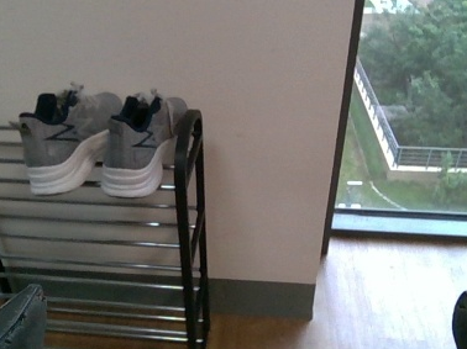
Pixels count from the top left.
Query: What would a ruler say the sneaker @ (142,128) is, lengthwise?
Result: 16 cm
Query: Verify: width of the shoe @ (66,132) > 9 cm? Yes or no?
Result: yes
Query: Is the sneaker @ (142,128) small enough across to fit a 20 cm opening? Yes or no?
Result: yes
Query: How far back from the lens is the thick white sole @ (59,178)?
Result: 73 cm
